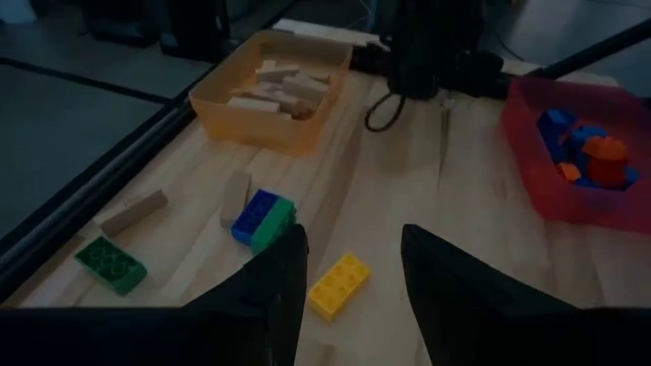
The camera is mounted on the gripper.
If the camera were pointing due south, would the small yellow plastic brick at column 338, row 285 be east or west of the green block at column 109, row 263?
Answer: West
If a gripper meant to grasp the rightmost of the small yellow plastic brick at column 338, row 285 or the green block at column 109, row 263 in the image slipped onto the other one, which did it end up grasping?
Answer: The green block
